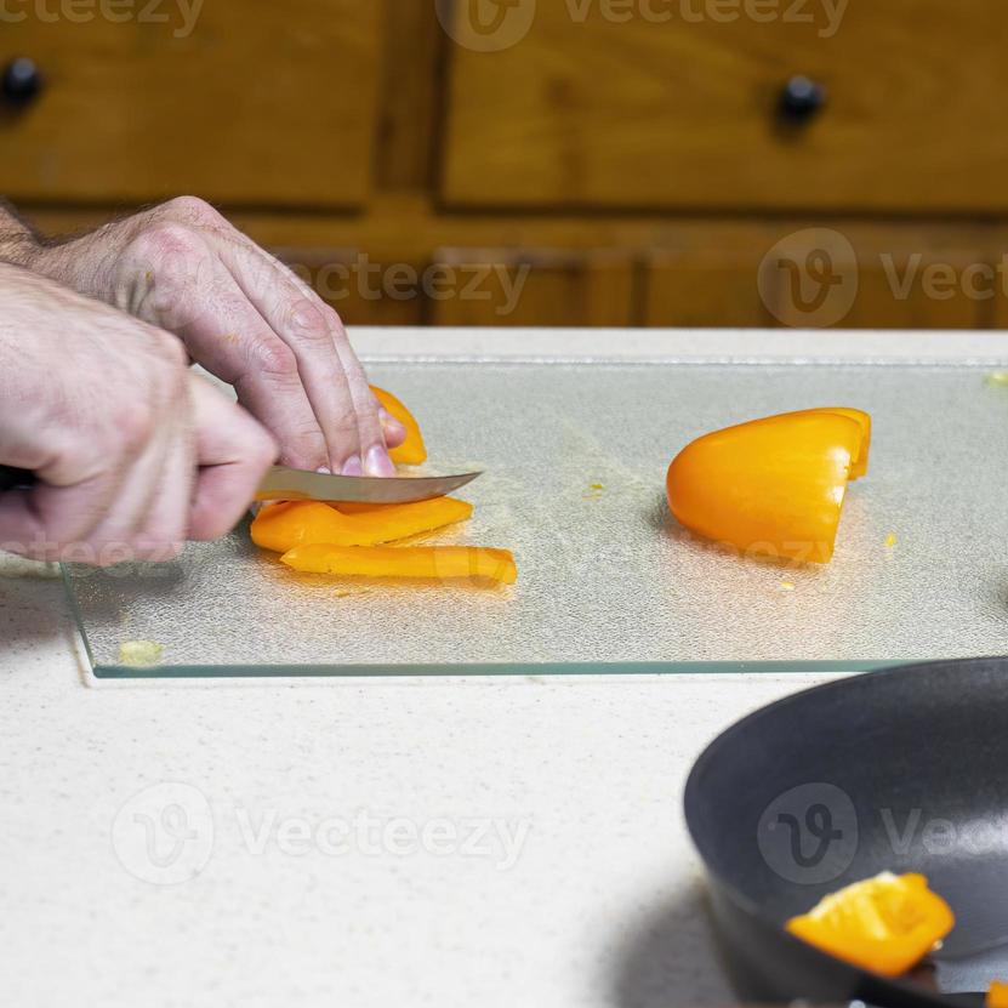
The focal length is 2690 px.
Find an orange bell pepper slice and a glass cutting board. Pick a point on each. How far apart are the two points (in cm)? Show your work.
Orange bell pepper slice: at (404, 561), depth ≈ 89.0 cm
Glass cutting board: at (645, 571), depth ≈ 90.6 cm
Gap in the image plane ≈ 7.9 cm
Depth gap = 90.6 − 89.0 = 1.6 cm
Distance = √(gap in the image plane² + depth gap²) = √(7.9² + 1.6²) = 8.1 cm
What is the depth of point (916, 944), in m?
0.680
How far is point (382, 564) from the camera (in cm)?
88.6
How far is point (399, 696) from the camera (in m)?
0.816
